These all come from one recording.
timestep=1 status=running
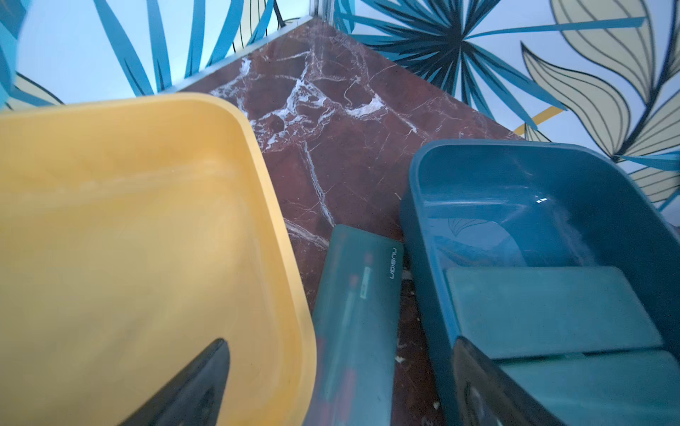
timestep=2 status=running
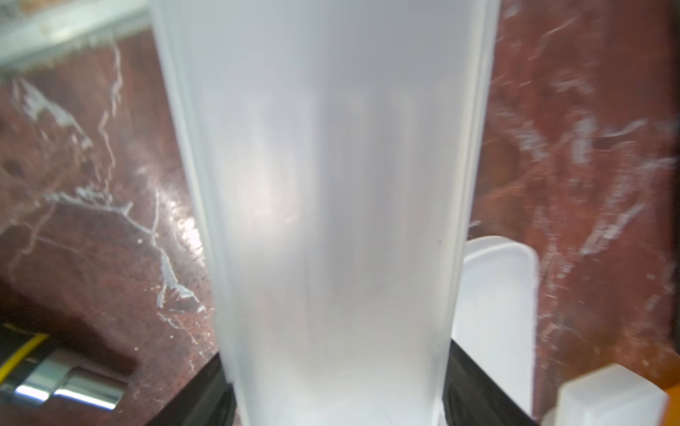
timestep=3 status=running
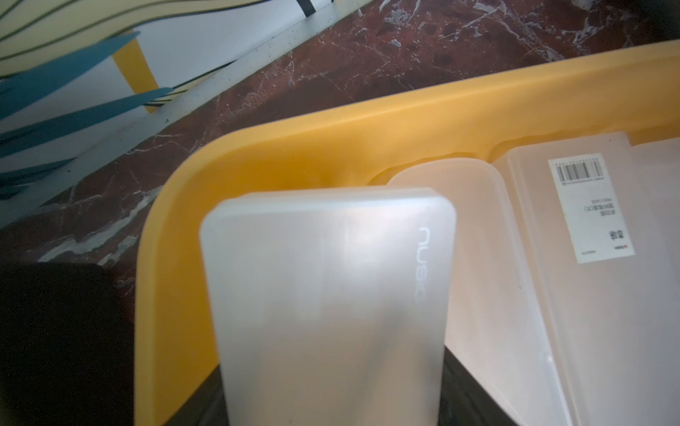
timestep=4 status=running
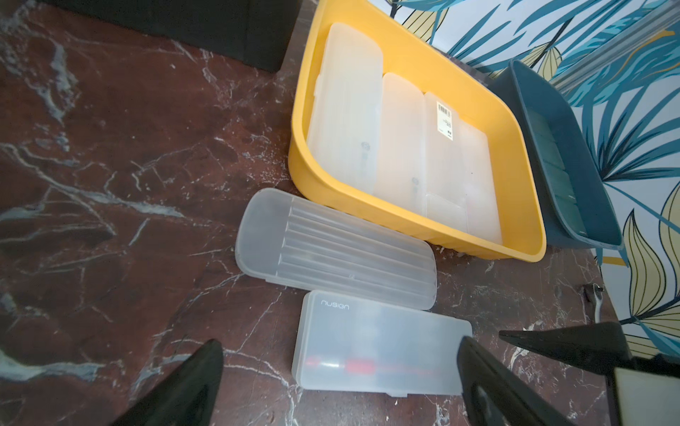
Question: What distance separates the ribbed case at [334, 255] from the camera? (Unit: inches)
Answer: around 9.1 in

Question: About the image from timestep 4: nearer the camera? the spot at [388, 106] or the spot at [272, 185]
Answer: the spot at [272, 185]

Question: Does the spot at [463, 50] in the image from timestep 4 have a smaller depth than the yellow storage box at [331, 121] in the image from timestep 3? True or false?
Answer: false

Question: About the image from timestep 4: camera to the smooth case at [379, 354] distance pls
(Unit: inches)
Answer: around 8.6 in

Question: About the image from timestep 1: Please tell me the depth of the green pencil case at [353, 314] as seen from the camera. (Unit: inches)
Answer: around 7.4 in

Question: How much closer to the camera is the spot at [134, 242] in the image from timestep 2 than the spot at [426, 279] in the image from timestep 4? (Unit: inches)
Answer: 5.9 in

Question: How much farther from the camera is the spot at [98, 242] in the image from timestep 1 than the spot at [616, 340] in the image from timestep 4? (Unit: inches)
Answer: 1.2 in

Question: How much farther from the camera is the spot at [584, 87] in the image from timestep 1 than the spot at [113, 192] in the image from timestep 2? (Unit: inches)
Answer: 9.0 in

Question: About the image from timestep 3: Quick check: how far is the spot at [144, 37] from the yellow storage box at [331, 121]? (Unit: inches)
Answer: around 6.6 in

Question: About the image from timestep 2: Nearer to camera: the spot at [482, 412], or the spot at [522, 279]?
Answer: the spot at [482, 412]

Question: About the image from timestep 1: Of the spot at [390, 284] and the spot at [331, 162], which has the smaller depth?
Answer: the spot at [390, 284]

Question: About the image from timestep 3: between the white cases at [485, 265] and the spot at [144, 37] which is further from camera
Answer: the spot at [144, 37]

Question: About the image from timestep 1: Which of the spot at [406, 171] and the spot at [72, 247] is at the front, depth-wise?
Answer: the spot at [72, 247]

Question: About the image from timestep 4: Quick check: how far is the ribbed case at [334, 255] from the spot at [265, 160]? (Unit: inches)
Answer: around 4.5 in

